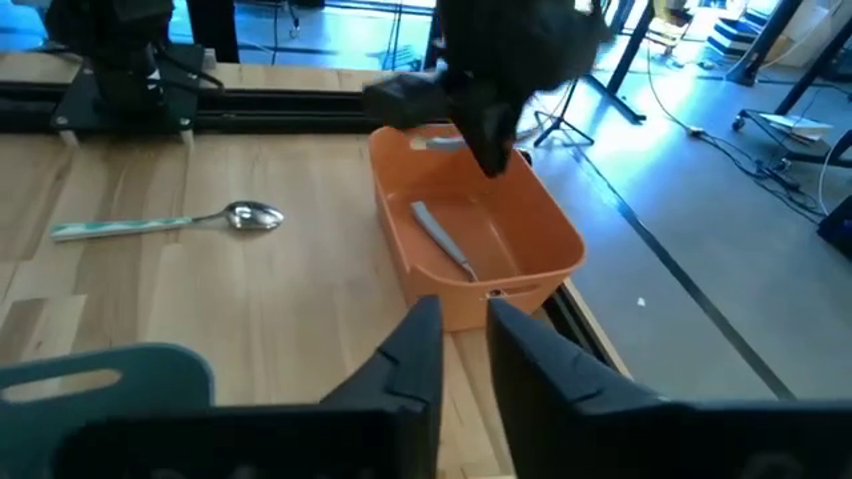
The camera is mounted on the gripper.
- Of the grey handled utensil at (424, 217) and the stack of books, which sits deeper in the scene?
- Probably the stack of books.
